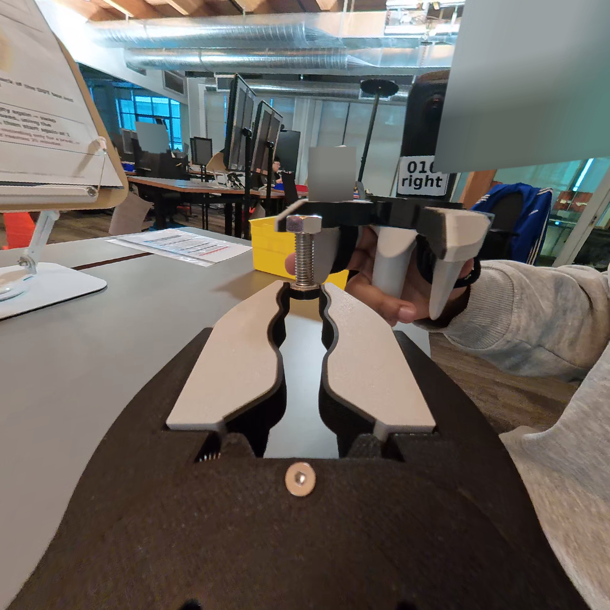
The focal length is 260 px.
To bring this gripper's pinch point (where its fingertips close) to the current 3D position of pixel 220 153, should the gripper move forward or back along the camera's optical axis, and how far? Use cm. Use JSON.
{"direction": "forward", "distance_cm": 226.4}

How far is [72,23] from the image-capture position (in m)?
4.894

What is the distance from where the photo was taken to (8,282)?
348 millimetres

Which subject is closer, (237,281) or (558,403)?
(237,281)

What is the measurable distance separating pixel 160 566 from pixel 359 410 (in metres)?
0.048

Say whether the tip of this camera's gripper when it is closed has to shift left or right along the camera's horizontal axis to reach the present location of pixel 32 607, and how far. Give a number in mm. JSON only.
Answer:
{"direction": "left", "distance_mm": 40}

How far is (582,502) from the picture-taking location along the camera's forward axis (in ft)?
0.548

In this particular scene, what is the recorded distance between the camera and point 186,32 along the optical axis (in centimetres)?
431.4

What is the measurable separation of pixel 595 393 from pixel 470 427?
21.9cm

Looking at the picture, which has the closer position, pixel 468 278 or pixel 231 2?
pixel 468 278

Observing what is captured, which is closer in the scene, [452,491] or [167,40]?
[452,491]

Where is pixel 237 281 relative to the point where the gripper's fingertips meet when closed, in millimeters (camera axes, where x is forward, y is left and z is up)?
(350, 128, 36)

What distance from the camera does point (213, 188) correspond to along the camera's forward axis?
2424 mm

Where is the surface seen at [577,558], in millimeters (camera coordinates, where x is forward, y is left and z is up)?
(146, -156, -145)

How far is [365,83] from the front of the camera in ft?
8.586

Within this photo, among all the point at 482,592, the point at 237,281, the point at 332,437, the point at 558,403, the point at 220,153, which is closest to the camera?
the point at 482,592

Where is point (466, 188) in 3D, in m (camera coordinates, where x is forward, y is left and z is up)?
(2.390, -1.506, 1.084)

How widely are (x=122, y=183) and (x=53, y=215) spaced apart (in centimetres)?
9.9

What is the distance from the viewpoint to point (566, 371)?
26.2cm

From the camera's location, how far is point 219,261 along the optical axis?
58.2 centimetres

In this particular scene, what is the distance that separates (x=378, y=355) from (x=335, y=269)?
119mm

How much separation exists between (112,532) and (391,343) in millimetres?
81

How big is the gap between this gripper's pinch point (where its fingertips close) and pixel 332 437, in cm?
14.4

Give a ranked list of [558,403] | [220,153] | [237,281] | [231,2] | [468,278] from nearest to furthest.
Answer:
[468,278] < [237,281] < [558,403] < [220,153] < [231,2]

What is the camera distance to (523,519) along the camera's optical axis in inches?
1.88

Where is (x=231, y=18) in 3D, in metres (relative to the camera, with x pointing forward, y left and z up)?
(3.972, 1.146, 4.445)

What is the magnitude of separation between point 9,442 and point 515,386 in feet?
6.565
